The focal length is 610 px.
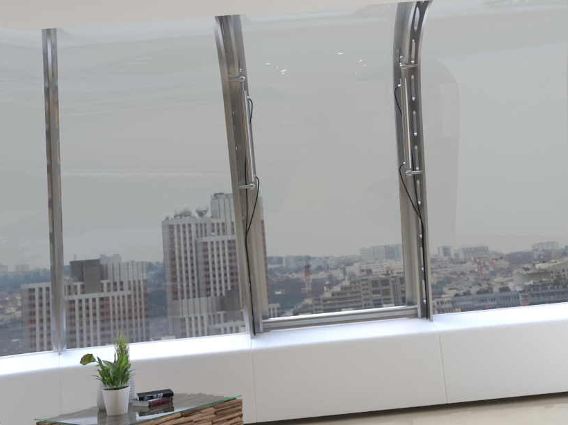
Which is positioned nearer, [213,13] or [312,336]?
[213,13]

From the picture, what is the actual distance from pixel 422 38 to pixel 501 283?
7.67 ft

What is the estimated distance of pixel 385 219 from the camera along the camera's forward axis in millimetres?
5405

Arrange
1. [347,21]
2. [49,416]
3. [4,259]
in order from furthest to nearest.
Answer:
[4,259] → [347,21] → [49,416]

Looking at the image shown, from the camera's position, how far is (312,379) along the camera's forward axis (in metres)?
4.98

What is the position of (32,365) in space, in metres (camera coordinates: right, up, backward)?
(-2.01, -1.22, -5.01)

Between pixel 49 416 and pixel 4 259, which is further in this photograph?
pixel 4 259

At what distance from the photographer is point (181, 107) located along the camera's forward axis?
17.2 ft

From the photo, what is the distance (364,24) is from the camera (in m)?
4.90

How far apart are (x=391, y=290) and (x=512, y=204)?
1328 mm

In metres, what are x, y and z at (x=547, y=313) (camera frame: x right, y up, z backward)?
(2.25, -0.86, -5.16)

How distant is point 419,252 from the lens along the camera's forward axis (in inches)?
213

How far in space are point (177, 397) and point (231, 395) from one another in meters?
0.42

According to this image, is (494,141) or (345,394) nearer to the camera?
(345,394)

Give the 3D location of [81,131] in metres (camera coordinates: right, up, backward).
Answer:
(-1.72, 0.69, -5.25)

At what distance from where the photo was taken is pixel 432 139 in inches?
209

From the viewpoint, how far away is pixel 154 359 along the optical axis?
5019 mm

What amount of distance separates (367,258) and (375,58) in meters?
1.74

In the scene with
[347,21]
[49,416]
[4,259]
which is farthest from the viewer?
[4,259]

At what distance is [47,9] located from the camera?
12.4 feet

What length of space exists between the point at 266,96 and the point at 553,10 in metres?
2.47

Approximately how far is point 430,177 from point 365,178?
0.57 meters

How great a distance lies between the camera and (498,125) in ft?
17.4
